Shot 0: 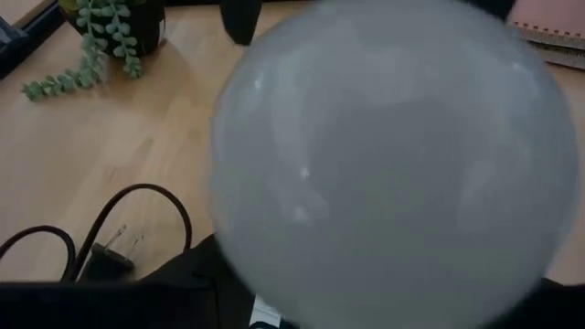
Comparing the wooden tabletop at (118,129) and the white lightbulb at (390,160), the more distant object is the wooden tabletop.
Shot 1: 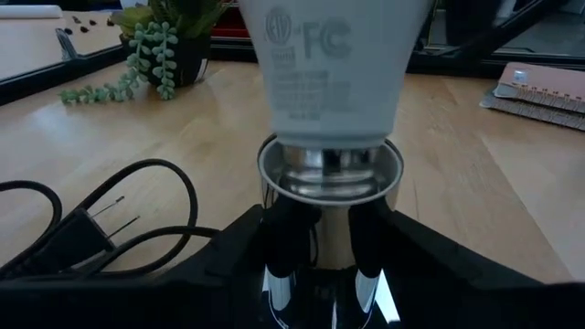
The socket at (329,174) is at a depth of 7.6cm.
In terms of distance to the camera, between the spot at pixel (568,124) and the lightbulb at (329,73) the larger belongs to the spot at pixel (568,124).
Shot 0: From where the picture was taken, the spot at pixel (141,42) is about 30.4cm away.
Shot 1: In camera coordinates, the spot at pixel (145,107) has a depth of 30.0cm.
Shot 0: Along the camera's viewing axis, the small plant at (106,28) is 27.4cm out.
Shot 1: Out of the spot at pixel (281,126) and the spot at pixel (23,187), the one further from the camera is the spot at pixel (23,187).
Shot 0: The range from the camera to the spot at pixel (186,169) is 23.0cm.
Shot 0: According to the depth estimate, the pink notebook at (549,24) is 27.3cm from the camera.
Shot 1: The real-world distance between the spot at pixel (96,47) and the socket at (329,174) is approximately 59.3cm.
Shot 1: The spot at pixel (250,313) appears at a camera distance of 7.7cm.
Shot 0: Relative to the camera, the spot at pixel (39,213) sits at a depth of 21.3cm.
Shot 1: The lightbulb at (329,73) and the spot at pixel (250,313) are 6.3cm apart.
